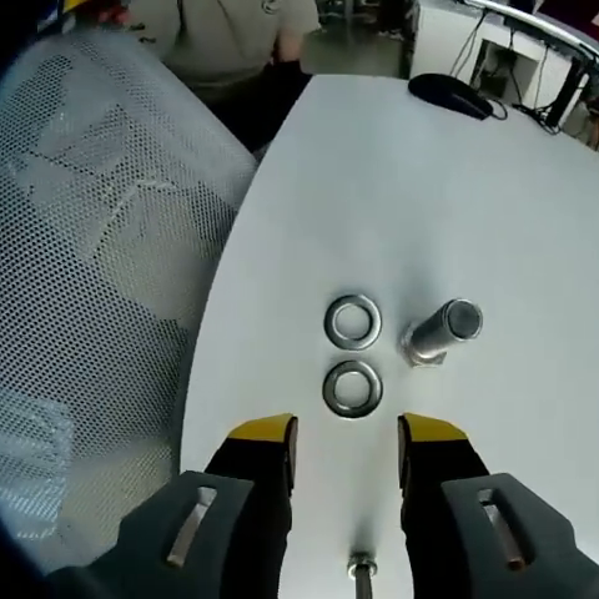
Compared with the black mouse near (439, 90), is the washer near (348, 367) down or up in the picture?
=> Down.
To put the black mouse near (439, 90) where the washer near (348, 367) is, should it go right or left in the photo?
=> Left.
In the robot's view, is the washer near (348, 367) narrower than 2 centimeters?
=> Nope.
